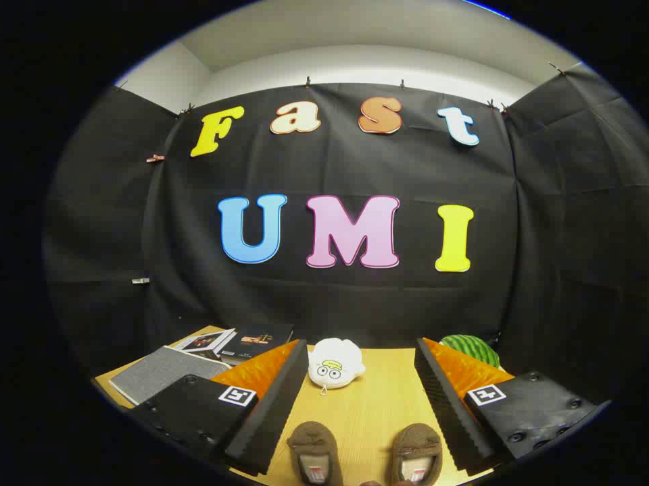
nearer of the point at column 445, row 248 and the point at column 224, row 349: The point at column 224, row 349
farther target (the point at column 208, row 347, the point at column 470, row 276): The point at column 470, row 276
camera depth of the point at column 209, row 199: 93.2 cm
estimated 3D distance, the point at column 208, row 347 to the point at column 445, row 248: 91.2 cm
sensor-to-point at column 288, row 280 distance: 86.7 cm
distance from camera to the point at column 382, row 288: 81.1 cm
